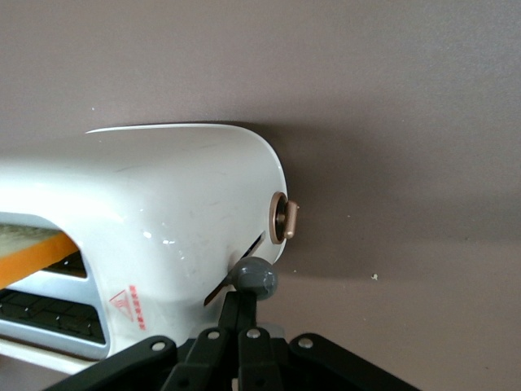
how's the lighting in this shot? Somewhat dim, with soft shadows
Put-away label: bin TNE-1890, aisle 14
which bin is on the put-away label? The label says bin TNE-1890.
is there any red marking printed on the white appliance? Yes, red print on its side
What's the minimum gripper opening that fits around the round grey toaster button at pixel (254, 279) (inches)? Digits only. 0.9
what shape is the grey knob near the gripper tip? It's round, like a ball.
